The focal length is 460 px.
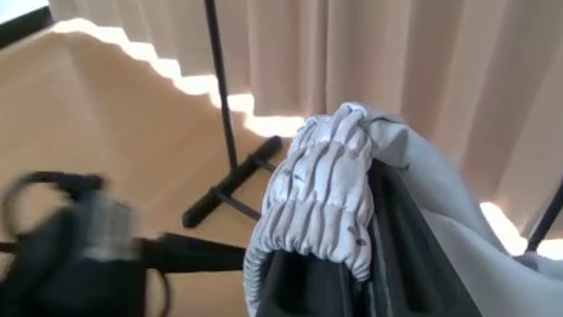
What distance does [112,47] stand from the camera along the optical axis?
1.903 metres

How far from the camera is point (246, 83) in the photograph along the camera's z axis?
4.791ft

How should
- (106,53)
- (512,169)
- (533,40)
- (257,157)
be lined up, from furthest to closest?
(106,53)
(257,157)
(512,169)
(533,40)

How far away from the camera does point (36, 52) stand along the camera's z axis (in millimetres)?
1936

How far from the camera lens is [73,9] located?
1938 millimetres

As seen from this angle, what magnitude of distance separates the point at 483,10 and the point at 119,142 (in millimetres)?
1136

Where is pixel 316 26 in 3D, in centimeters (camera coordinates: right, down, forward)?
(8.6, -30.9, 110.5)

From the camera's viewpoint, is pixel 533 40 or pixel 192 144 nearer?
pixel 533 40

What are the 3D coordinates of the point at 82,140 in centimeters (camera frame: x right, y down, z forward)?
(-63.8, -5.5, 153.8)

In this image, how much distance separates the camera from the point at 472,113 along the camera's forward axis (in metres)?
0.974

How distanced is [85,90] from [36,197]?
0.507 metres

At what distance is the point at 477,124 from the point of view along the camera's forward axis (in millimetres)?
995

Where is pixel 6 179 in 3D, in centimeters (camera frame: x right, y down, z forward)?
(-82.9, 6.5, 144.5)

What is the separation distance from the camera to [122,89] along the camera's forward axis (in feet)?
5.609

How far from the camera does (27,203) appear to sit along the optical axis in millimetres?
1355

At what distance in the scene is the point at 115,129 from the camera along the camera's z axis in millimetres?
1563

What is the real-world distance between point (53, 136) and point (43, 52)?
1.783ft

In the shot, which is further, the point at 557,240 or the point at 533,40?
the point at 557,240

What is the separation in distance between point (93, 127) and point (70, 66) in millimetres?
406

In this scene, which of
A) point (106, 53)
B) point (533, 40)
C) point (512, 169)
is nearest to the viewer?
point (533, 40)

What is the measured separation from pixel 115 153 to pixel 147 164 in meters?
0.130

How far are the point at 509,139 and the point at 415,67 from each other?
10.53 inches
